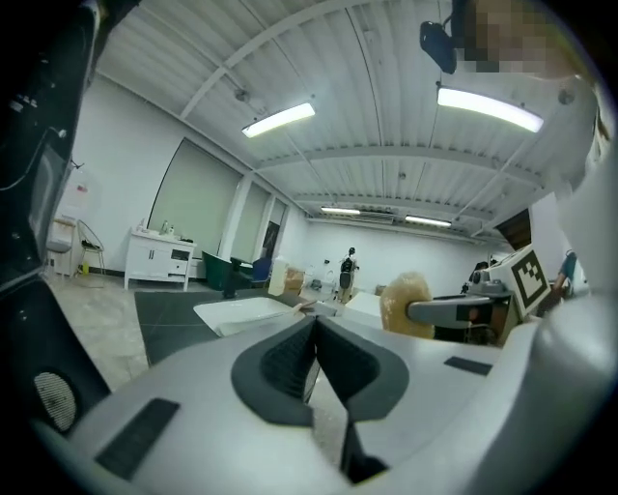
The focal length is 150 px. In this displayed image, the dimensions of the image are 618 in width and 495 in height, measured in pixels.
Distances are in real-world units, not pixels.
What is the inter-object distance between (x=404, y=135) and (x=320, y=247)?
428.9cm

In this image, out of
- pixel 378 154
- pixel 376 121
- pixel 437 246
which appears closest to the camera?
pixel 376 121

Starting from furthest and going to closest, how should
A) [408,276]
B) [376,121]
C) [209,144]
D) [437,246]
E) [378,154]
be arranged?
[437,246] > [209,144] > [378,154] > [376,121] > [408,276]

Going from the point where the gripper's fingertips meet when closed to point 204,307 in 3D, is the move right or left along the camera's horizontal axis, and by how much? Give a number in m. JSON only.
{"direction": "left", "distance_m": 0.419}

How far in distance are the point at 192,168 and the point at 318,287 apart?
4826 mm

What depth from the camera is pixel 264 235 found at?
4.156 m

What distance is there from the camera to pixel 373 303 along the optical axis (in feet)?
6.786

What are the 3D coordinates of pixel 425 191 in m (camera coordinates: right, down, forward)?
(2.532, -1.194, 2.664)

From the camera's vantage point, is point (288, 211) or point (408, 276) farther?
point (288, 211)

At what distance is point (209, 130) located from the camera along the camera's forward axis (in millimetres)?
1982

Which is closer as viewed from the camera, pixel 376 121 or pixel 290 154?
pixel 376 121

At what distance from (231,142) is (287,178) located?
170.2 centimetres

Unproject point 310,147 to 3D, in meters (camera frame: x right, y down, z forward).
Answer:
(-0.032, -1.827, 2.415)

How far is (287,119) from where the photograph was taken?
1.473 metres

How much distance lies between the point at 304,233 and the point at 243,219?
2.563 m

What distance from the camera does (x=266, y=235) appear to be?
14.914ft

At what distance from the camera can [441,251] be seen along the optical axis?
142.70 inches

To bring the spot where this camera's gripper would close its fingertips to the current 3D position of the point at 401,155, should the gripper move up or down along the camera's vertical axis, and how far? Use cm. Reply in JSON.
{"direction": "up", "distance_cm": 136.3}

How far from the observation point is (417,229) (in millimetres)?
3943

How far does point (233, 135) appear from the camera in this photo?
2.296 m

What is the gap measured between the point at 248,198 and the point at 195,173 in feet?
4.906

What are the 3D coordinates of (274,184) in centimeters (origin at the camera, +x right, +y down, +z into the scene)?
(-107.3, -175.3, 392.0)

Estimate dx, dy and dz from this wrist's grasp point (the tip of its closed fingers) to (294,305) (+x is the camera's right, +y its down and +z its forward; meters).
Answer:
(-0.102, 0.282, 0.653)

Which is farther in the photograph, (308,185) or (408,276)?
(308,185)

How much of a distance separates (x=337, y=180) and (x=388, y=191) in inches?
50.54

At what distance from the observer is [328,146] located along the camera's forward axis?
2285mm

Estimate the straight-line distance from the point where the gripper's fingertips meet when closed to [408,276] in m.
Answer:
0.137
